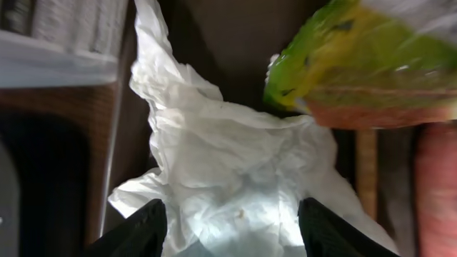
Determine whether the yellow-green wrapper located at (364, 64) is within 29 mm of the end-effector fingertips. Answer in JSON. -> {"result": false}
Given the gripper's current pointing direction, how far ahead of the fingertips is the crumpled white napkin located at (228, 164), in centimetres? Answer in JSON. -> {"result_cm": 0.7}
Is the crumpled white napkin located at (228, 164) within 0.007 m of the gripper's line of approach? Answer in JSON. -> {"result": false}
